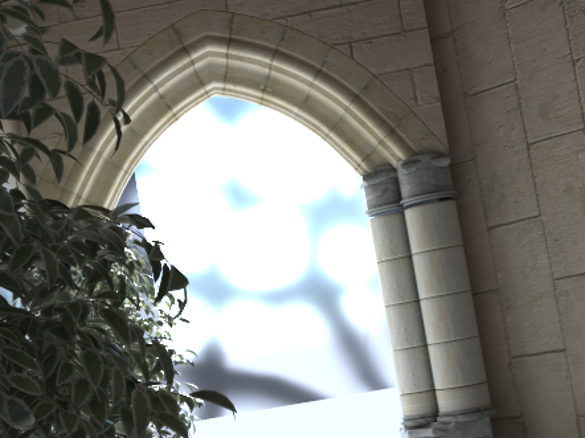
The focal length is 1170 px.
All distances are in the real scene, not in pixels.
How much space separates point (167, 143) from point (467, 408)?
119 inches

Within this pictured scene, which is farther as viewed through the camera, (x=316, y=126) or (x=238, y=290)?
(x=238, y=290)

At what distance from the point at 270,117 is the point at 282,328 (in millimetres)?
1407

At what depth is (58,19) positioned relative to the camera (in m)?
6.06

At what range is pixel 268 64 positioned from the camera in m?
6.12

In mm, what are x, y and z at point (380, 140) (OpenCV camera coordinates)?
(441, -388, 6089)

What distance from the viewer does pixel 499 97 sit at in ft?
19.9

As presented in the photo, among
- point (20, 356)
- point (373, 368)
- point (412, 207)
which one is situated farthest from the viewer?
point (373, 368)

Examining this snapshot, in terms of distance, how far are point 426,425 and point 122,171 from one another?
2.05m

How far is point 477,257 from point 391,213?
51cm

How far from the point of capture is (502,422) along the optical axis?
6092mm

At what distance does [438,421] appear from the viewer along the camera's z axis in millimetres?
5918

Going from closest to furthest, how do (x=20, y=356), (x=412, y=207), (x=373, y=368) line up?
(x=20, y=356) < (x=412, y=207) < (x=373, y=368)

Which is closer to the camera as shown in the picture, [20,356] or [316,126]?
[20,356]

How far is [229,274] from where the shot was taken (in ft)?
25.6

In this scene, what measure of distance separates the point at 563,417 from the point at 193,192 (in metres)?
3.05

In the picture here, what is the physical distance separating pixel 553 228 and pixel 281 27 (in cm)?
169

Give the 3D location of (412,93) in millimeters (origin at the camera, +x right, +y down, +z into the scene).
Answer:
(593, -619, 6053)

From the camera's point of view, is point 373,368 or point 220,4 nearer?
point 220,4

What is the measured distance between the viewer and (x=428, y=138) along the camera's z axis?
603cm

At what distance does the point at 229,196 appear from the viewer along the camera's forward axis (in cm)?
785

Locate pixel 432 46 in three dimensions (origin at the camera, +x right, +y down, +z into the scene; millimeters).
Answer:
(719, -884, 6339)

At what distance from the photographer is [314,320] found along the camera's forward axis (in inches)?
306
